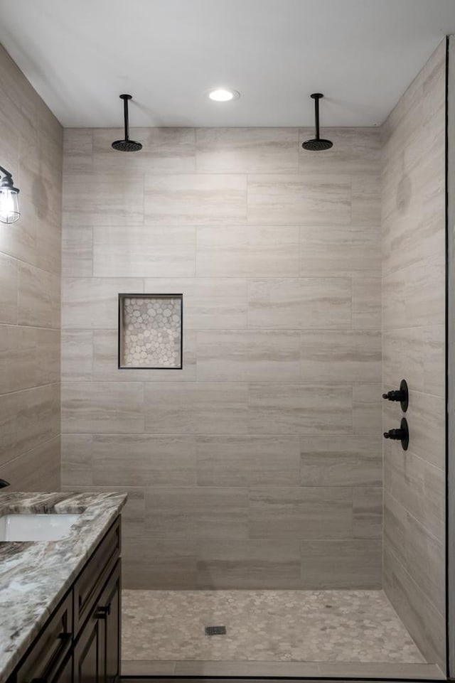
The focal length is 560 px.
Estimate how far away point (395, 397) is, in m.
2.85
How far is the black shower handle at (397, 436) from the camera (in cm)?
284.2
